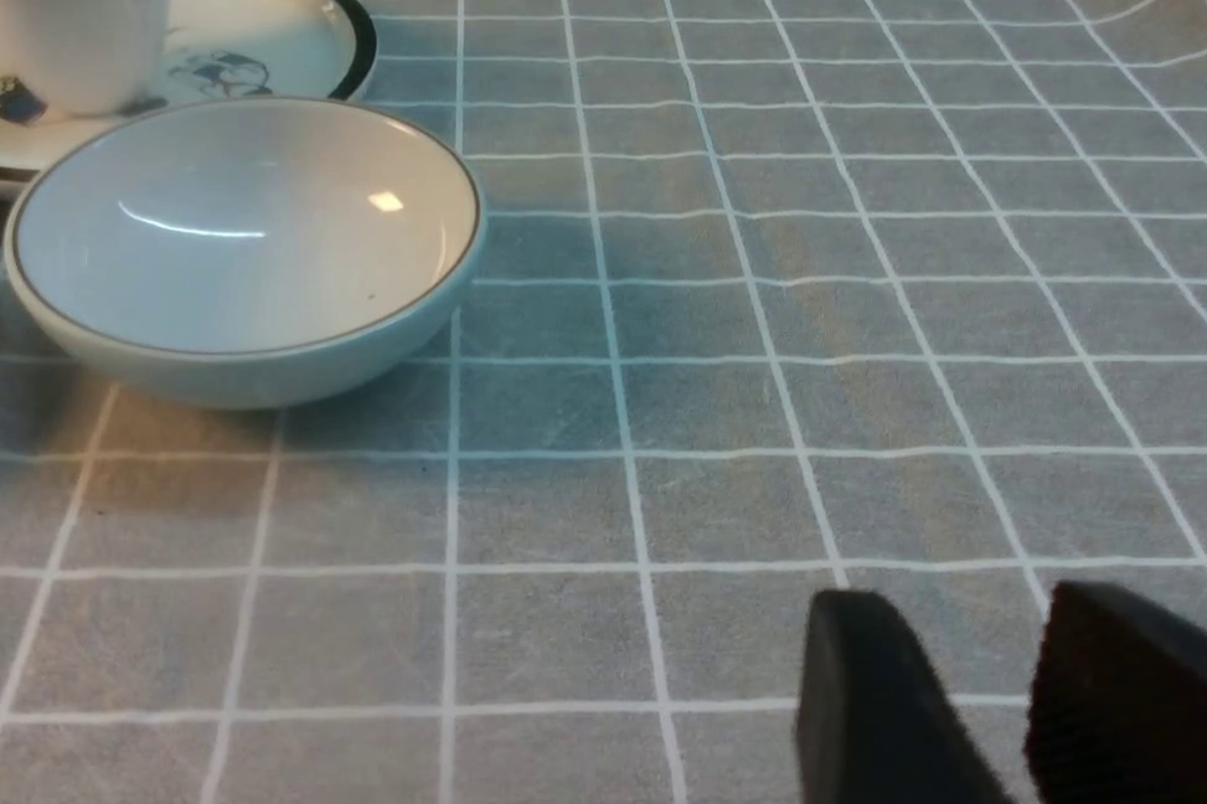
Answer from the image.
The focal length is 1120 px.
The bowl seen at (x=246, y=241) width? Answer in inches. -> 4.9 in
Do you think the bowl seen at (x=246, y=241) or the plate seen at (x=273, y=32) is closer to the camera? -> The bowl
